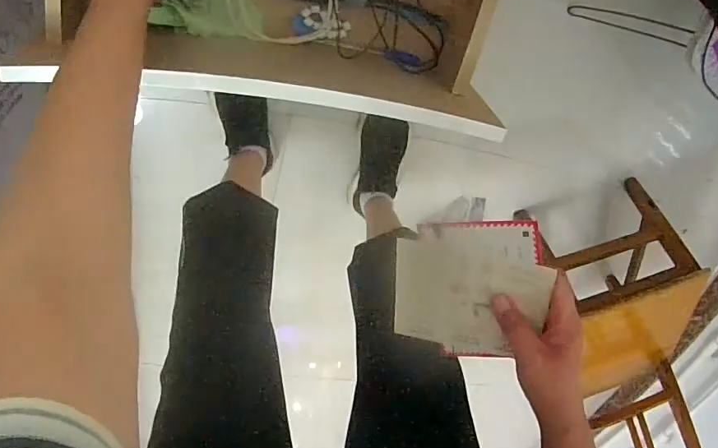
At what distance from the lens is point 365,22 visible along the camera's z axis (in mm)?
473

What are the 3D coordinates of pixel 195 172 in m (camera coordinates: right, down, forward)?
(-0.271, -0.089, 0.811)

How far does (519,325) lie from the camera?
14.41 inches

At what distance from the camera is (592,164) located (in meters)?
1.45

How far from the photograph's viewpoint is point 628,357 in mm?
1122

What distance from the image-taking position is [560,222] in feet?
3.77

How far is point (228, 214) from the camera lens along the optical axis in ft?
2.18

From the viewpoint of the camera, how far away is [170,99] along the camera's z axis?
0.83m

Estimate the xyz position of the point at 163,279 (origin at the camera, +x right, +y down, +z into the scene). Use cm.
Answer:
(-32.4, 9.1, 79.0)

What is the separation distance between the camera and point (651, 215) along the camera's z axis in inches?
40.01

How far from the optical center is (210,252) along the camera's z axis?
0.62 meters

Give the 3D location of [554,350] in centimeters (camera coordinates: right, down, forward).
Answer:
(15.1, 9.1, 35.4)
